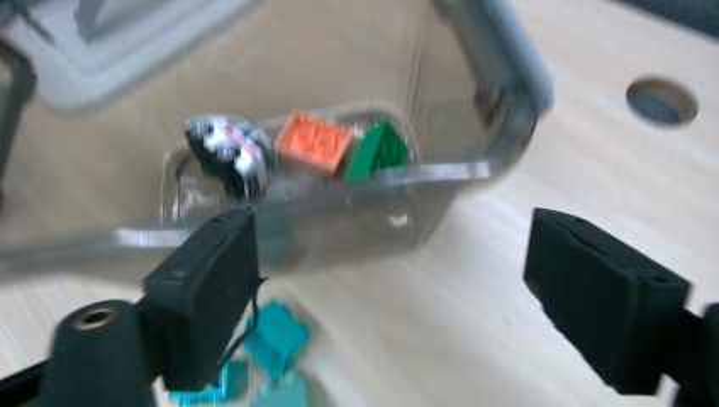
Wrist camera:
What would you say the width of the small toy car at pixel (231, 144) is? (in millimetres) 45 mm
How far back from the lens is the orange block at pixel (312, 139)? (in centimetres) 26.0 cm
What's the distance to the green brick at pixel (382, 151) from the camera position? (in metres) 0.249 m
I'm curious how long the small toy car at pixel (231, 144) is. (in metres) 0.065 m
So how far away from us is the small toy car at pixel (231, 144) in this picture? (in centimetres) 23.9 cm
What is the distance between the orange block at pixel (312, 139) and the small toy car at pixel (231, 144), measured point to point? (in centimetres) 5.5 cm
